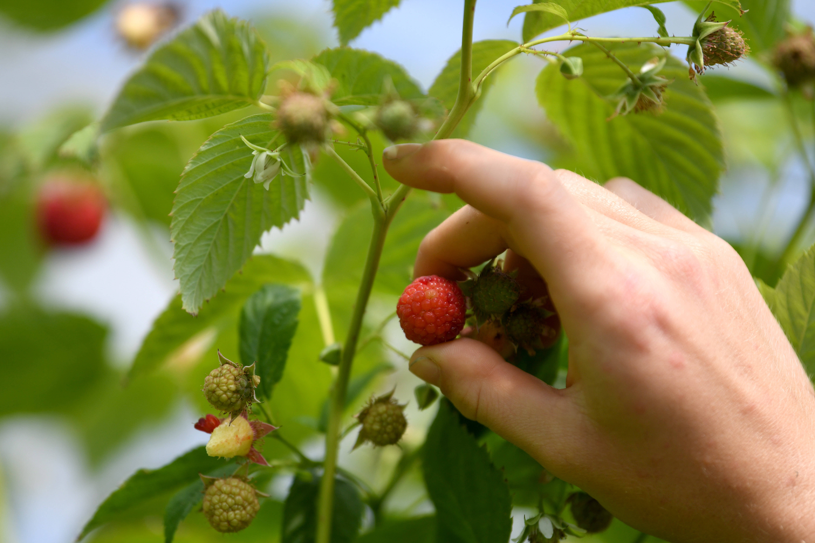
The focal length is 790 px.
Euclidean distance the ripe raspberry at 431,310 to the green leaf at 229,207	0.067 meters
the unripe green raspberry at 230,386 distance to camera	0.216 meters
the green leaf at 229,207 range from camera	0.233 meters
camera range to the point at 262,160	0.197 meters
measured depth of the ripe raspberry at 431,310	0.228 meters
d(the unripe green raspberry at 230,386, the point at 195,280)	0.033 meters
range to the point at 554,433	0.209 meters
